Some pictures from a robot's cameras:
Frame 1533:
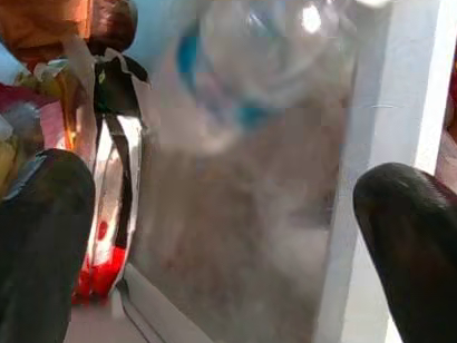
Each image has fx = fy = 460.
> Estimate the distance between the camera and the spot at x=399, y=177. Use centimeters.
9.4 cm
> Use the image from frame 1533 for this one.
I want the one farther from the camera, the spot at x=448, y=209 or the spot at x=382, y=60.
the spot at x=382, y=60
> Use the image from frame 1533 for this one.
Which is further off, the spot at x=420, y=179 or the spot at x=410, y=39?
the spot at x=410, y=39
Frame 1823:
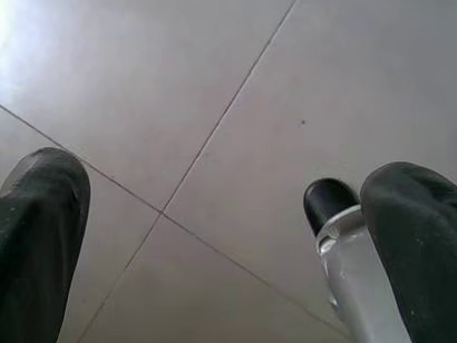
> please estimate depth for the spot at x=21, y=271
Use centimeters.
6.2 cm
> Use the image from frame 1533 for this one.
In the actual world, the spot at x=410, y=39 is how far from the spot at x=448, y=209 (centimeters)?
8.1 cm
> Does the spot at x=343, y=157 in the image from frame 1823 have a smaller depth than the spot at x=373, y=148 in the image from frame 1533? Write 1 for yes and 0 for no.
0
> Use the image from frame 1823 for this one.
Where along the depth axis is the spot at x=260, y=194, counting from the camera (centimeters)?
67.1 cm
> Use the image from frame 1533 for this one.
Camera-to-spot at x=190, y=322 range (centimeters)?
25.5 cm
